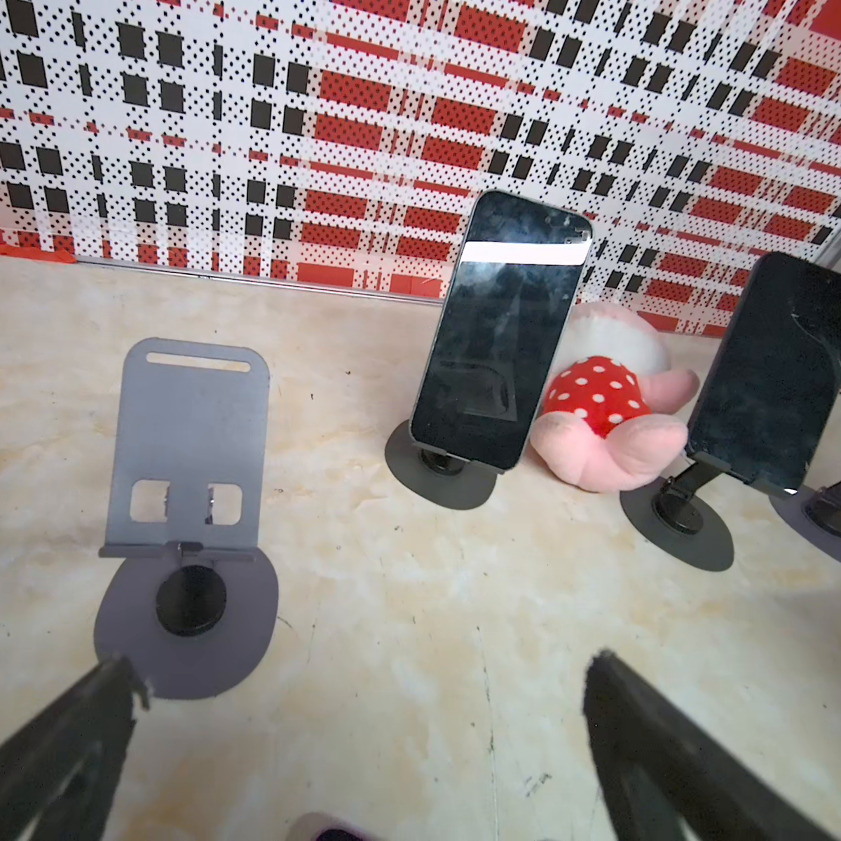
am i left of the phone @ (528, 243)
a: Yes b: No
Answer: a
Relative to my gripper, is the plush toy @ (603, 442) on the left or the right?
a: left b: right
Answer: b
How far are the pincers' tips from the grey stand @ (188, 608)?
a: 0.353 m b: 0.163 m
Answer: b
What is the up/down distance the TCP must travel in the tool frame to align with the phone @ (528, 243)?
a: down: 0.048 m b: up: 0.048 m
Answer: b
Tool tip moves 0.09 m along its heading. Still short of the plush toy afterwards?
a: Yes b: No
Answer: a
